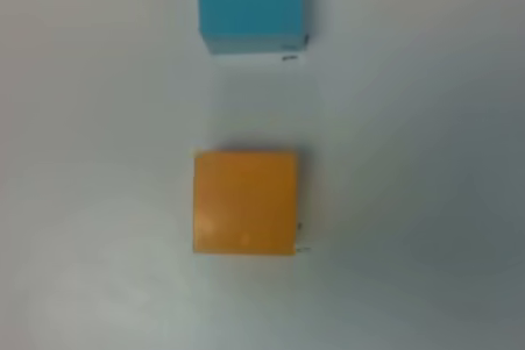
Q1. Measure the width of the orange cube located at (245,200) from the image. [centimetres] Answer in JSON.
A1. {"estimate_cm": 4.2}

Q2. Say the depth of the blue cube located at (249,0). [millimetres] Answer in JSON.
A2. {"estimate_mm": 280}

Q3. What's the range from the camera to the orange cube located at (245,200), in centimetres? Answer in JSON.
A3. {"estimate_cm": 28.3}

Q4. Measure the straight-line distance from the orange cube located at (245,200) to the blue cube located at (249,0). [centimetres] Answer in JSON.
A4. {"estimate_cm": 7.9}

